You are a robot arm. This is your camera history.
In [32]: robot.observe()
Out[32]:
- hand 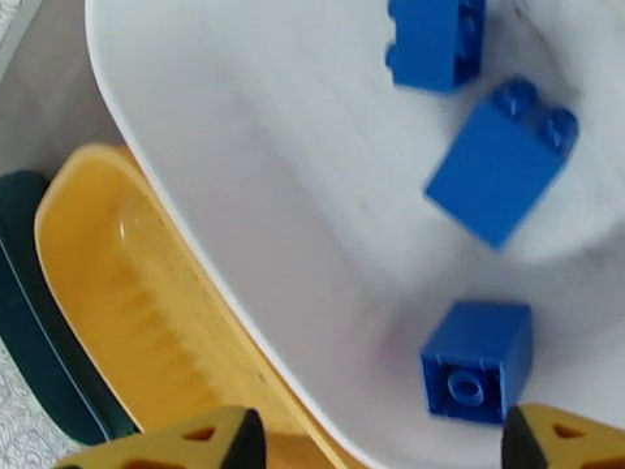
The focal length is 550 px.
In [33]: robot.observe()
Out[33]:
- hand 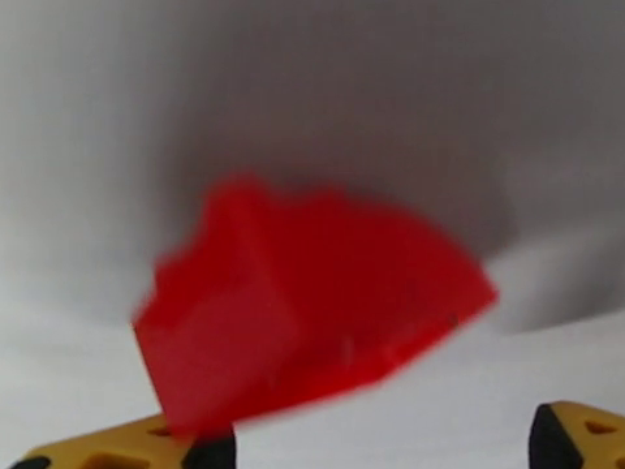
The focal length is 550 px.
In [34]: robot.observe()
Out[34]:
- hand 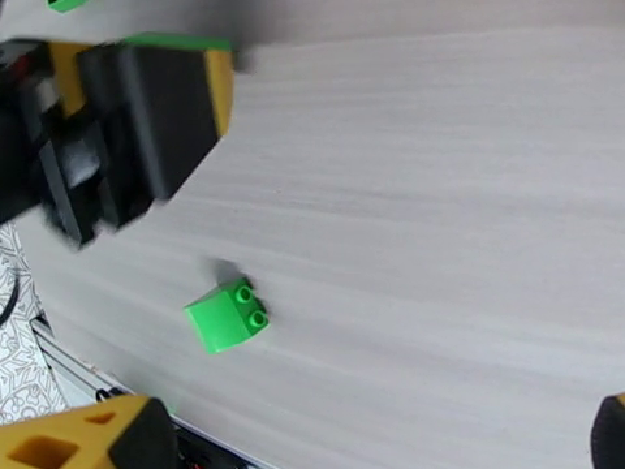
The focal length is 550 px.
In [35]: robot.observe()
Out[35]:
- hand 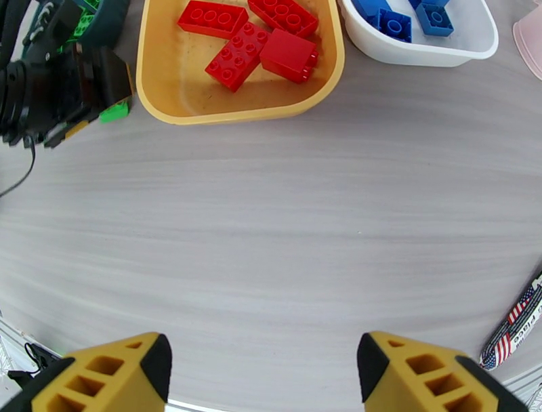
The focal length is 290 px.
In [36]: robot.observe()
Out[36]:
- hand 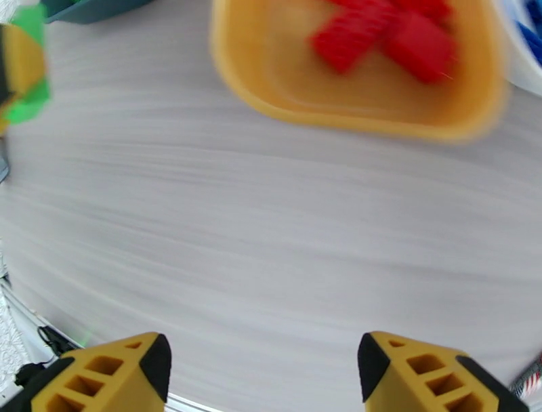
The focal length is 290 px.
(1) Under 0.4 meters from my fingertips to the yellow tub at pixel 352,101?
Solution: Yes.
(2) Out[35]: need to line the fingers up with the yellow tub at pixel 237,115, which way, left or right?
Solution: left
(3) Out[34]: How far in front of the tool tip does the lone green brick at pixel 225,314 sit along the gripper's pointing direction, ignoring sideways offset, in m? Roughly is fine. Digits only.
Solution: 0.16
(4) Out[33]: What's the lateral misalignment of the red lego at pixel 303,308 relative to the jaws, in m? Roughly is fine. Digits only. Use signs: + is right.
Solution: -0.01
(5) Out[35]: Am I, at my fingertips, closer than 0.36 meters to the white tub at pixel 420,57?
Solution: Yes.
